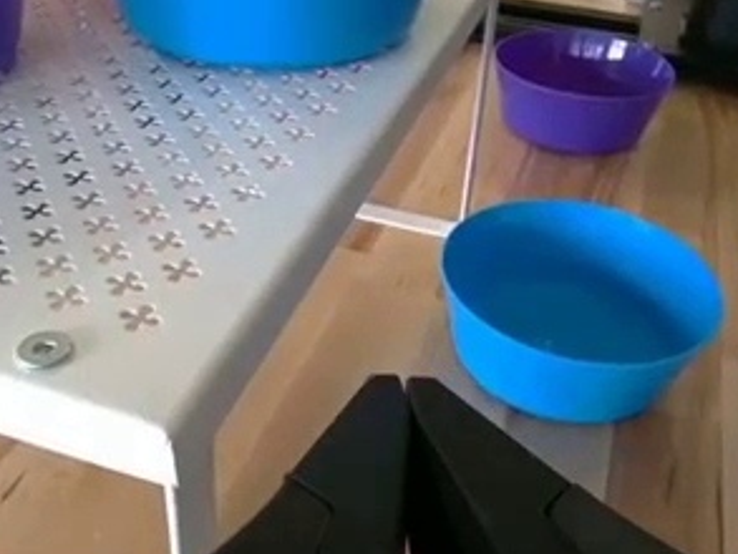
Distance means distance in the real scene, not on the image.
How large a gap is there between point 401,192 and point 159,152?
0.295 meters

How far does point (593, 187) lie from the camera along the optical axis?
1.685 ft

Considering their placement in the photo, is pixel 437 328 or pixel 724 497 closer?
pixel 724 497

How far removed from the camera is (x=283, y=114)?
232 millimetres

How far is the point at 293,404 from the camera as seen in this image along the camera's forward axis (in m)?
0.352

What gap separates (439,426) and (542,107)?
0.471 metres

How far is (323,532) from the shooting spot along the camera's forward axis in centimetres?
6.4

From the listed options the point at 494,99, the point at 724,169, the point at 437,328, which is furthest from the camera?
the point at 494,99

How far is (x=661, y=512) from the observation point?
31.8 centimetres

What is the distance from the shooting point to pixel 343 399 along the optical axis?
1.169ft

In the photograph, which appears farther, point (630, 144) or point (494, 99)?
point (494, 99)

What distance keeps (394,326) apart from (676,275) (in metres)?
0.133

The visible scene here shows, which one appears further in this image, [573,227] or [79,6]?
[573,227]

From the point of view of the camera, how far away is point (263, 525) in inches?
2.57

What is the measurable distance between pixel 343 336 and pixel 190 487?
240mm

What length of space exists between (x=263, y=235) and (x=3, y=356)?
6.1cm

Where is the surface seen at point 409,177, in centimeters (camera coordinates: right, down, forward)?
(2.4, -6.2, 51.0)

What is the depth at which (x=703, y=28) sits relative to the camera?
25.46 inches

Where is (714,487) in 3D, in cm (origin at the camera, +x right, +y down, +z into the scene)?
(13.8, 8.4, 32.9)

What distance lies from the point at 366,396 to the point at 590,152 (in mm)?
476

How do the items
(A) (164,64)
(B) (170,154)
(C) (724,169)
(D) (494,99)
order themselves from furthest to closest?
(D) (494,99), (C) (724,169), (A) (164,64), (B) (170,154)

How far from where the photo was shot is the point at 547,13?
0.737 m

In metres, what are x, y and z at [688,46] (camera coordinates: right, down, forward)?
(0.253, -0.183, 0.653)
